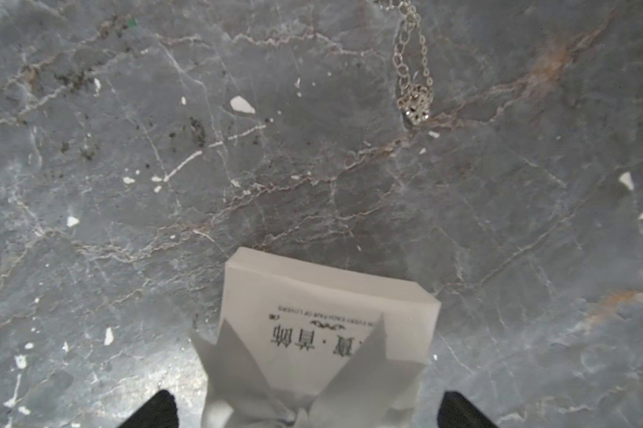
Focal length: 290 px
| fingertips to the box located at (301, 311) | 3 cm |
